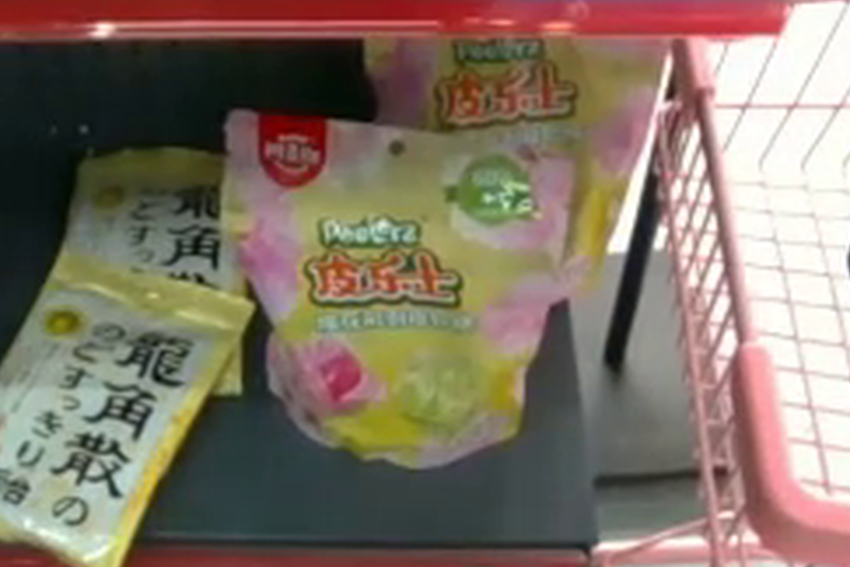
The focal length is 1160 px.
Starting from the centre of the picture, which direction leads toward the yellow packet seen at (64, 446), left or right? Left
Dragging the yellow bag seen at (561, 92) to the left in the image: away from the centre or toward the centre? Toward the centre
